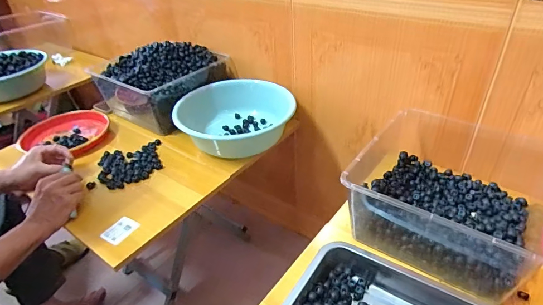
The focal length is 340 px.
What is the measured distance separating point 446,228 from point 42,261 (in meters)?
1.170

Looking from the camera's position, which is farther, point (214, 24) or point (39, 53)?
point (39, 53)

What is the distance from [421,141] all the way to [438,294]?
35.7 centimetres

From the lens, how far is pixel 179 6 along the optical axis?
1.116m

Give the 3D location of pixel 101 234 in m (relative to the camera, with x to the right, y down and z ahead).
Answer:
(-0.338, 0.163, 0.694)

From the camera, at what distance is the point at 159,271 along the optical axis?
4.019ft

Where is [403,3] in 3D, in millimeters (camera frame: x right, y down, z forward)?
(257, -289, 664)

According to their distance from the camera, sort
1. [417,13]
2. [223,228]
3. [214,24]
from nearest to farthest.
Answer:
[417,13] < [214,24] < [223,228]

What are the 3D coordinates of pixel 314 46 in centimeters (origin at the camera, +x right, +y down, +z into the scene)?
(10.6, -25.6, 83.8)

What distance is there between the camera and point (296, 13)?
82.9 cm

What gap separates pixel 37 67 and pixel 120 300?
92.6cm

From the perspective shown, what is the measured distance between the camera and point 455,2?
609 millimetres

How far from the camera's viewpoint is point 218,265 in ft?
3.843

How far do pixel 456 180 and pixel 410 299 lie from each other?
28.5cm

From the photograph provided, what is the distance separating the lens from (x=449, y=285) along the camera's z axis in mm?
531

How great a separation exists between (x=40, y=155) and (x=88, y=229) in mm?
234

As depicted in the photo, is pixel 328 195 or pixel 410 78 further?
pixel 328 195

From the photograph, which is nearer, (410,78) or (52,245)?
(410,78)

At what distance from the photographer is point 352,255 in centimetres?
57.9

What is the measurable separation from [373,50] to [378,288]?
49.4 centimetres

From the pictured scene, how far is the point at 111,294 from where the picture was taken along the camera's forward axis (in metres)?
1.148

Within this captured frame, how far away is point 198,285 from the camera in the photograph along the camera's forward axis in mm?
1142

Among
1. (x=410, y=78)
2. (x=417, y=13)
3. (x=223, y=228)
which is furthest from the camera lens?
(x=223, y=228)
